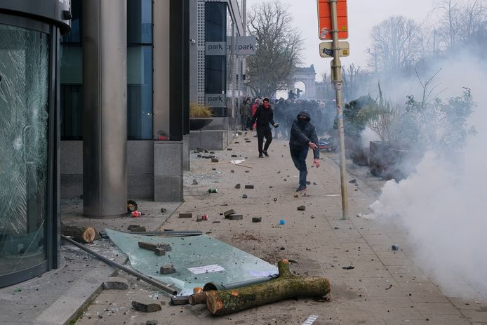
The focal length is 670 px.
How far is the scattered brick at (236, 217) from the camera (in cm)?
1013.3
